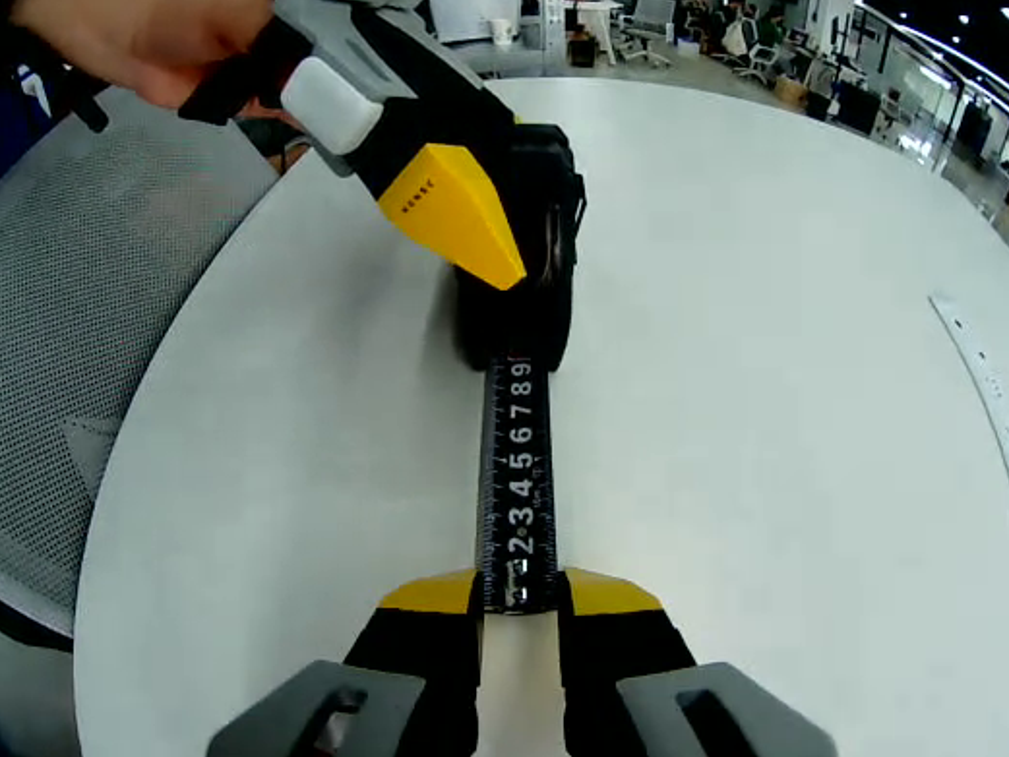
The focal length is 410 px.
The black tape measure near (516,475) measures 2.2cm across.
